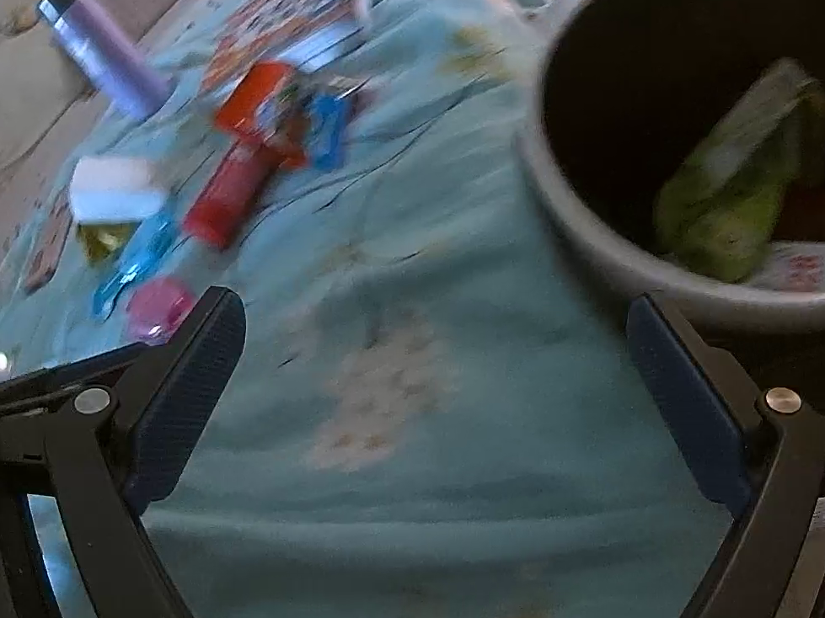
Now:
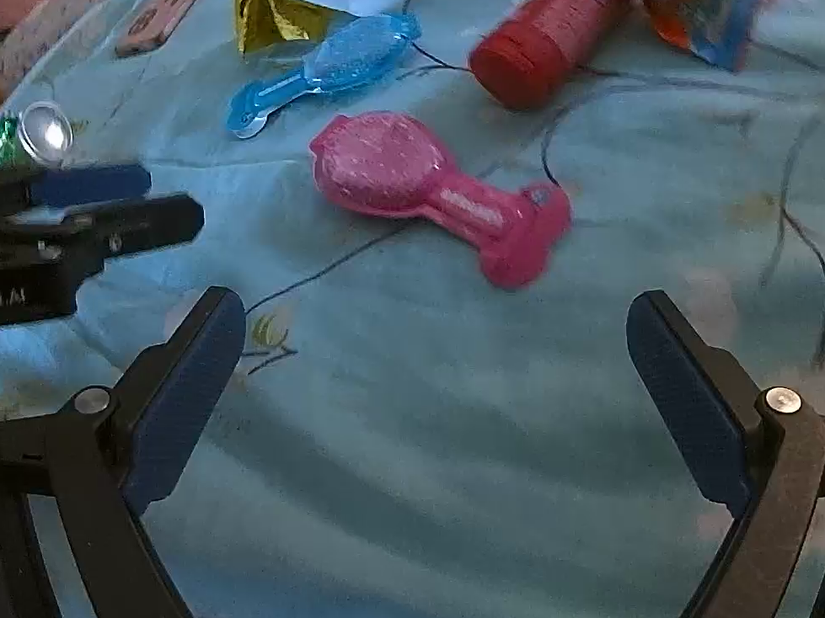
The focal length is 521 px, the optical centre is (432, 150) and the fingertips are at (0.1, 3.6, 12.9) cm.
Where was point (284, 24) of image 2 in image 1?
[109, 240]
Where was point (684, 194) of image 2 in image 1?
[295, 265]
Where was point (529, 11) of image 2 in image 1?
[208, 186]
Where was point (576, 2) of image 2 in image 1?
[230, 169]
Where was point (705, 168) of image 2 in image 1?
[308, 244]
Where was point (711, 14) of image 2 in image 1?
[321, 134]
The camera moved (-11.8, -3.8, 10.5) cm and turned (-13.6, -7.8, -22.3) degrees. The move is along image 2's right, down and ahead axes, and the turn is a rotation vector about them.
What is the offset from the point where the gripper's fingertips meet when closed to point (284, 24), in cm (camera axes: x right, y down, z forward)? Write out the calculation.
In image 1: (109, 240)
Lens distortion: too large to triangulate
Estimated depth ≈ 27.0 cm
Right of the camera ≈ -8.1 cm
Down from the camera ≈ -6.9 cm
From the fingertips = (right, down, depth) − fingertips = (-8.1, -6.9, 27.0) − (0.1, 3.6, 12.9) = (-8.2, -10.5, 14.1) cm
Is that point where the fingertips would close? no
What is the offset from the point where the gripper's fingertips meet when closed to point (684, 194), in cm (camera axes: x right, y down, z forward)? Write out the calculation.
In image 1: (295, 265)
Lens distortion: too large to triangulate
Estimated depth ≈ 15.1 cm
Right of the camera ≈ 8.0 cm
Down from the camera ≈ 1.4 cm
From the fingertips = (right, down, depth) − fingertips = (8.0, 1.4, 15.1) − (0.1, 3.6, 12.9) = (7.9, -2.2, 2.2) cm
Is that point where the fingertips would close? no
